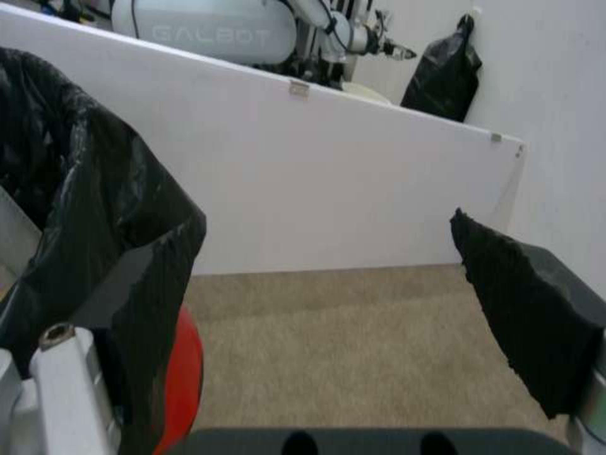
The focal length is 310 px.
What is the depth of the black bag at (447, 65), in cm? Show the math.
Real size ≈ 24.3 cm
Endpoints: (423, 55), (476, 78)
Size in the image = √((476 − 423)² + (78 − 55)²) = 58 px
Distance = focal length × real size / size in the image = 310 × 24.3 / 58 = 129.9 cm
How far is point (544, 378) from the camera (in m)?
0.080
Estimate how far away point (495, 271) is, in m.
0.096
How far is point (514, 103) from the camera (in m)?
1.077
